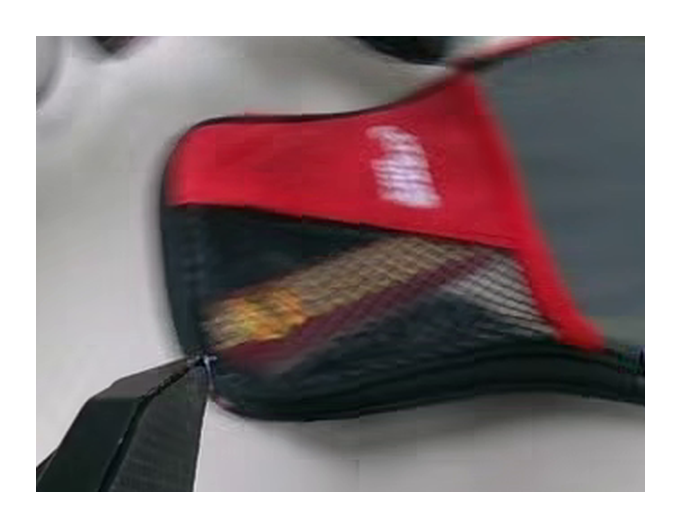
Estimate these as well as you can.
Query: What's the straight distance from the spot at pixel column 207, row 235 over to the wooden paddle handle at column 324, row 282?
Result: ~5 cm
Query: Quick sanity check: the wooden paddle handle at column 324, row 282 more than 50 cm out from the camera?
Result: no
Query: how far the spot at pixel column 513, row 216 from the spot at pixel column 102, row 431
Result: Looks like 19 cm.
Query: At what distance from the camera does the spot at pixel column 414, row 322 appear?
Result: About 23 cm.
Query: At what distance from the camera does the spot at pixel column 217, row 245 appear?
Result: Somewhere near 24 cm.
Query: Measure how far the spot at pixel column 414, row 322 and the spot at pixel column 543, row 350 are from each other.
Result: I'd say 4 cm.
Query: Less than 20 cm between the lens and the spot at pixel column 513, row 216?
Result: no
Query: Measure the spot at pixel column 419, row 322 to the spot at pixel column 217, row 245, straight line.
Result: approx 7 cm
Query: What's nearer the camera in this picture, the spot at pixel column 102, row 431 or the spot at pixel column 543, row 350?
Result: Going with the spot at pixel column 102, row 431.
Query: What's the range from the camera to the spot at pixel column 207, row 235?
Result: Its depth is about 25 cm.
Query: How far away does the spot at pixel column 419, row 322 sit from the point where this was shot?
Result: The camera is 23 cm from the spot at pixel column 419, row 322.
